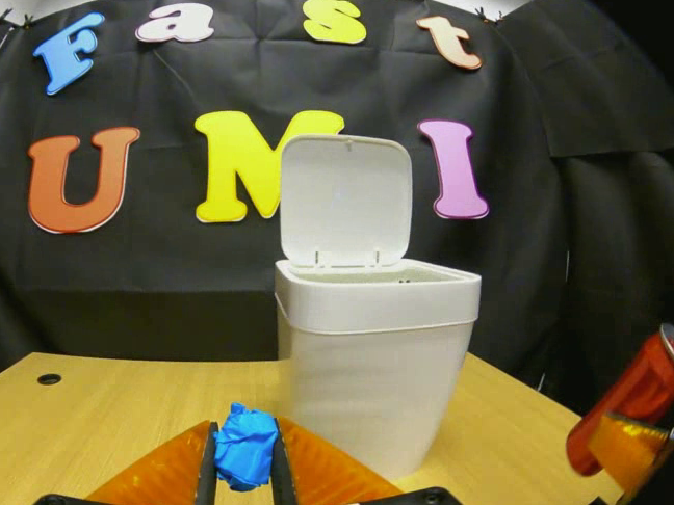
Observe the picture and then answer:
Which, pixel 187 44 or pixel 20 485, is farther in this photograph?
pixel 187 44

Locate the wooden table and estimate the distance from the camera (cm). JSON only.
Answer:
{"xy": [20, 443], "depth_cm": 20.5}

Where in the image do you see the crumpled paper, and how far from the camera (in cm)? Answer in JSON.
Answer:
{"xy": [247, 446], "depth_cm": 10.8}

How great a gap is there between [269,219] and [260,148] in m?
0.187

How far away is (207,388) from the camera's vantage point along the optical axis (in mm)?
490

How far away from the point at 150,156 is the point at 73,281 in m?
0.352

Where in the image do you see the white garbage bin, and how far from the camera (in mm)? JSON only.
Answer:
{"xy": [372, 371], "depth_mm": 254}

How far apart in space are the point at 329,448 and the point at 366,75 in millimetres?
970

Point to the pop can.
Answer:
(634,395)

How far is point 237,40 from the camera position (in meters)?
0.681

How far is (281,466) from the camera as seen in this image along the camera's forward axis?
3.64 inches

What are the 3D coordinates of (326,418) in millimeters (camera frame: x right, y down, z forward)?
(-1, 160, 255)

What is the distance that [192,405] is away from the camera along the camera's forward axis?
42.2 centimetres

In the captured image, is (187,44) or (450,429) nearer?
(450,429)

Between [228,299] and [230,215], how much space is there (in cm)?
20.0

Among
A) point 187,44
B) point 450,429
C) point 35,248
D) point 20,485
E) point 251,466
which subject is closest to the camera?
point 251,466

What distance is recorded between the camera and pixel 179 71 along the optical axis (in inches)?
24.73

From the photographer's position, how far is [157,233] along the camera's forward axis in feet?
1.986

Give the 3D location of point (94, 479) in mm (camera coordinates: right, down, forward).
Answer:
(-245, 286, 206)

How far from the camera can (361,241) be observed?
453mm

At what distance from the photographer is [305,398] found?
250 mm
